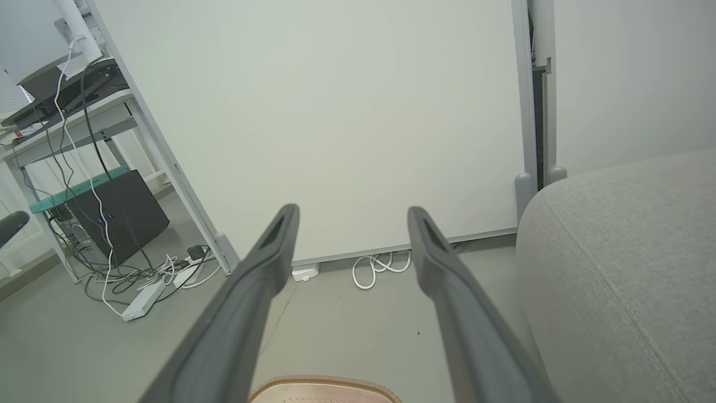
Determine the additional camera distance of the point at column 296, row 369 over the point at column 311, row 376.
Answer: by 0.197 m
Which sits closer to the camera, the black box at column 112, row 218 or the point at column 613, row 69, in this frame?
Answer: The point at column 613, row 69 sits closer.
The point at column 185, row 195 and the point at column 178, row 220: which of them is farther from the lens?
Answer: the point at column 178, row 220
